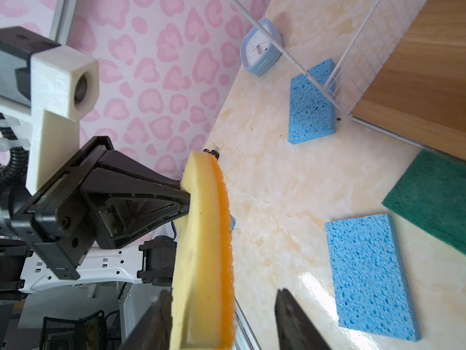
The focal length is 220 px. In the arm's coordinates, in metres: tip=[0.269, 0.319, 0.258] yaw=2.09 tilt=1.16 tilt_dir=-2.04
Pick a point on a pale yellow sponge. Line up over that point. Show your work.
Pale yellow sponge: pixel (203, 290)
Where the gripper would land: (222, 301)
Offset right in the picture ≈ -0.006 m
Offset up in the picture ≈ 0.004 m
Picture right, in the arm's axes = (cos(yaw), sin(yaw)) = (cos(2.09), sin(2.09)) = (-0.496, 0.868)
Picture up, in the arm's axes = (-sin(yaw), cos(yaw)) = (-0.868, -0.496)
Move = offset right × picture right + offset up × picture up = -0.006 × (-0.496, 0.868) + 0.004 × (-0.868, -0.496) = (0.000, -0.007) m
Target = tip + move = (0.269, 0.319) + (0.000, -0.007) = (0.269, 0.312) m
Length of the move = √(0.000² + (-0.007)²) = 0.007 m
Lined up before moving (within 0.02 m)? 0.007 < 0.02, so yes
